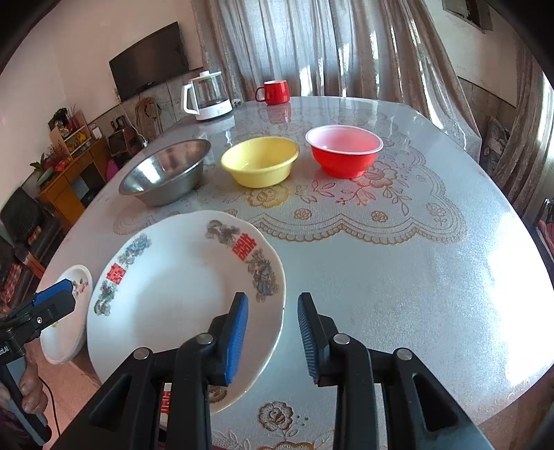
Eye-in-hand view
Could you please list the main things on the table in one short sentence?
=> The table holds a large white patterned dish, a metal bowl, a yellow bowl, a red bowl, a kettle and a red mug.
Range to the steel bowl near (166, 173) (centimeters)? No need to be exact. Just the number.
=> 35
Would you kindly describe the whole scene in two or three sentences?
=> A table with a patterned covering stands in a room with curtains, and several bowls, a mug, a kettle and a large decorated dish are set out on it. Black and blue gripper fingers reach in from the bottom and left edges of the view. A dark screen hangs on the wall in the background, with a wooden cabinet off to the left.
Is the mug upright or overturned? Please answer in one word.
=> Upright
